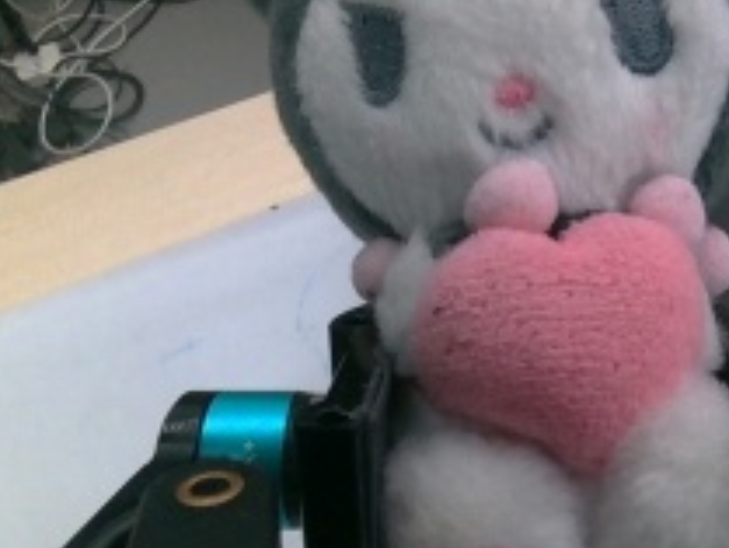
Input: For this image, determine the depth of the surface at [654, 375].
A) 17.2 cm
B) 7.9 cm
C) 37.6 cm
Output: B)
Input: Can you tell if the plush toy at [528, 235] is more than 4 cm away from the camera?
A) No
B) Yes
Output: B)
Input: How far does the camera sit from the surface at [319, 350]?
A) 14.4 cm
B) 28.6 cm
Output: B)
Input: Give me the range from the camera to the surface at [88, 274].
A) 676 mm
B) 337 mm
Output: B)
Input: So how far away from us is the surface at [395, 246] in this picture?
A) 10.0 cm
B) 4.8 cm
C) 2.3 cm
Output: A)
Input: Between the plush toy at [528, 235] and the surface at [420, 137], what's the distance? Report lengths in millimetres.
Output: 18 mm
